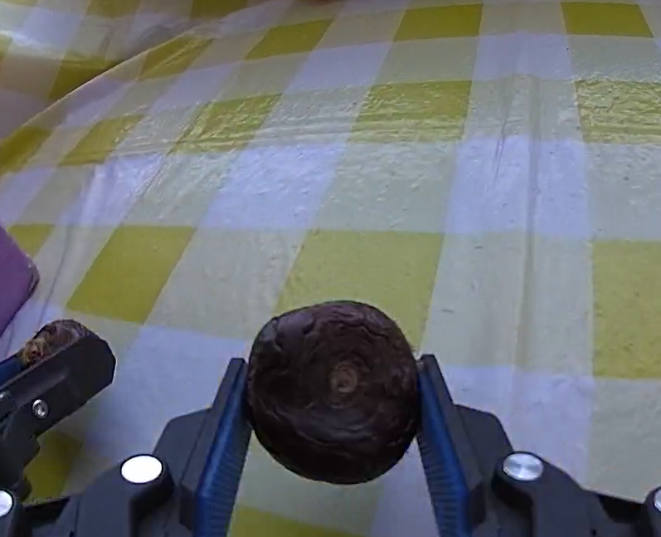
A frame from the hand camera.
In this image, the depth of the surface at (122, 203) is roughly 10.6 in.
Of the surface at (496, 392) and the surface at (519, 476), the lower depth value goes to the surface at (519, 476).
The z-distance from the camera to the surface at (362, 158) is 9.2 in.
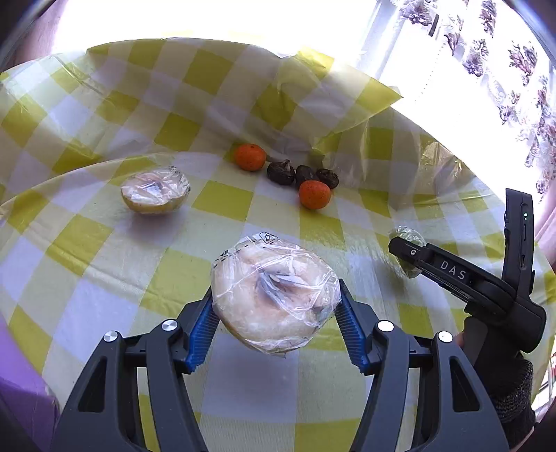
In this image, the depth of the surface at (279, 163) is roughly 10.9 in.
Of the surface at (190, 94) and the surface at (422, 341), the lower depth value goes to the surface at (422, 341).
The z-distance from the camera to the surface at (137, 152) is 9.0 in.
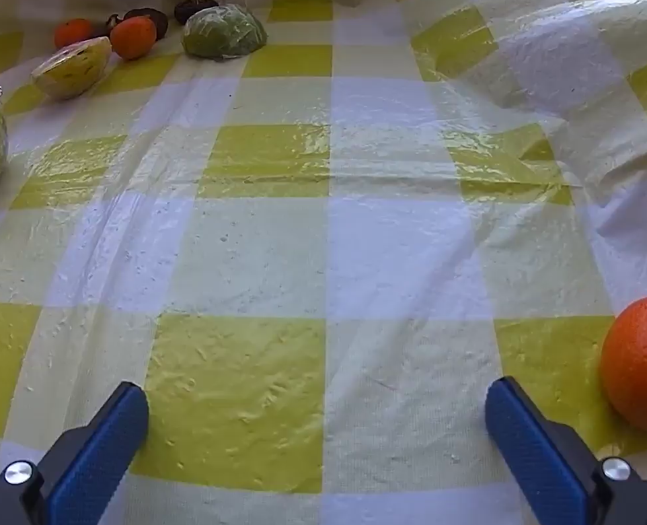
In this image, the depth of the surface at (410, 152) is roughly 7.3 in.
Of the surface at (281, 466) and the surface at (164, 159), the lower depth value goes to the surface at (281, 466).
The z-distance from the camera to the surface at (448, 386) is 4.6 in.
